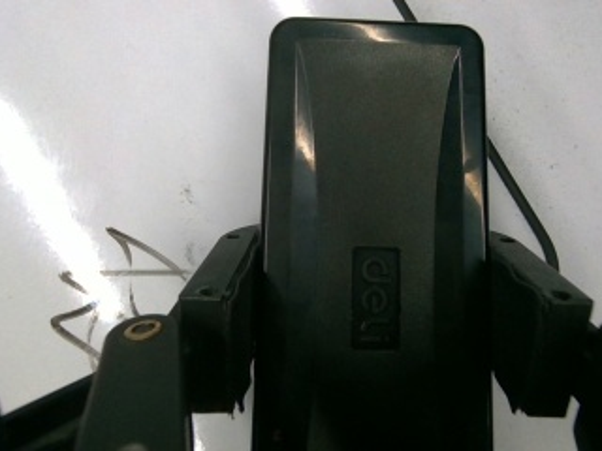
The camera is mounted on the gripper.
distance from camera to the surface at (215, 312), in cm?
6.3 centimeters
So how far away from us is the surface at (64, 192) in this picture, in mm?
114 millimeters
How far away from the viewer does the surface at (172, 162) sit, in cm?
11.6 centimeters
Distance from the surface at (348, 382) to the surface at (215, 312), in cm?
2.7 centimeters
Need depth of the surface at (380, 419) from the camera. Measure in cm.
7.1 centimeters
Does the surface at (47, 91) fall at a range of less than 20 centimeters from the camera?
yes
